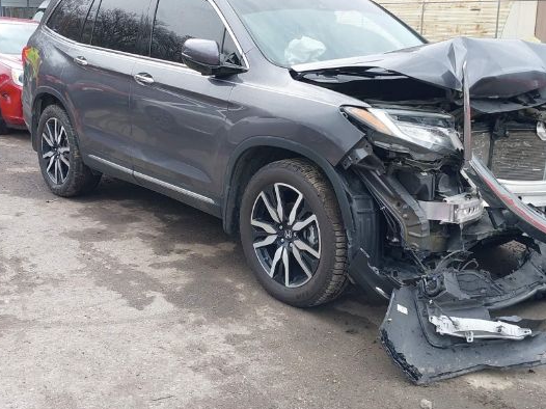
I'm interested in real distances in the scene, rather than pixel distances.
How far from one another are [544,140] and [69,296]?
3076mm

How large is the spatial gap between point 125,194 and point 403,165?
3.79 metres

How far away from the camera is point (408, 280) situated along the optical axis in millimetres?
3664

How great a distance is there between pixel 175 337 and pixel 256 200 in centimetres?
97

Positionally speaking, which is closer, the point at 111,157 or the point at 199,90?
the point at 199,90

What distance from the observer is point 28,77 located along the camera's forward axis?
6716 millimetres

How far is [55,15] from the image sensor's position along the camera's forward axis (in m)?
6.45

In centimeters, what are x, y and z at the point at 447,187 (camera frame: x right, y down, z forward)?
(93, -9, 376)

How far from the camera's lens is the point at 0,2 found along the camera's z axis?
2086cm

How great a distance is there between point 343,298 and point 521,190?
1.27 meters

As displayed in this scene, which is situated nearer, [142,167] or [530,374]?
[530,374]

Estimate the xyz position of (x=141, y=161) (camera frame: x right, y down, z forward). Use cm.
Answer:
(-99, -33, 532)

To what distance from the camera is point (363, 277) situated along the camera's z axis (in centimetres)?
377

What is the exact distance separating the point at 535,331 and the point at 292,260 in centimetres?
141

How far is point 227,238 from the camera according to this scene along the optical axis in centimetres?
562

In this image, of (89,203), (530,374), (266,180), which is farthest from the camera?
(89,203)

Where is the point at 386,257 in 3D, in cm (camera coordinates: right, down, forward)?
(62, 29, 388)

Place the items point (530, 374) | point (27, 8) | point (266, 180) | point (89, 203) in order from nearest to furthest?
point (530, 374) < point (266, 180) < point (89, 203) < point (27, 8)

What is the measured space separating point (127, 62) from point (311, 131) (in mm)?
2116

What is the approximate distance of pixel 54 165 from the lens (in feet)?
21.8

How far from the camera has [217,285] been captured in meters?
4.64

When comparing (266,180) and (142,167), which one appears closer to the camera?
(266,180)

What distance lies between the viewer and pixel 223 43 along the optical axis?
468cm
